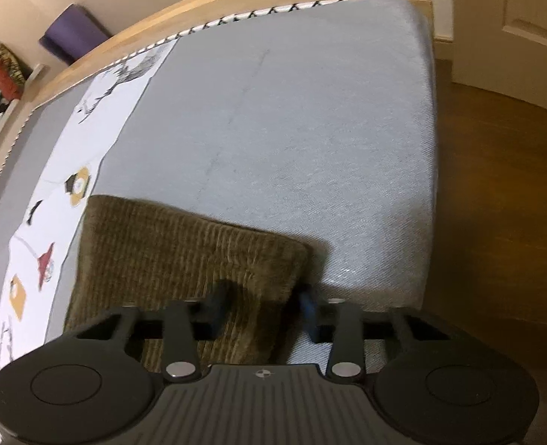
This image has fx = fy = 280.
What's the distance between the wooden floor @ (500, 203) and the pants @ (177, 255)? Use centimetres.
Just about 62.1 centimetres.
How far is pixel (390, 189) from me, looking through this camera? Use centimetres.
About 16.3 centimetres.
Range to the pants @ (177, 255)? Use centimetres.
The depth is 18.9 centimetres.
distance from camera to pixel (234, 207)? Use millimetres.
Pixel (234, 207) sits about 201 millimetres away.
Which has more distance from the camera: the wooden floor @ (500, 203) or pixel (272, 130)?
The wooden floor @ (500, 203) is more distant.
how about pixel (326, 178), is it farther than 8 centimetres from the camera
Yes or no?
Yes.
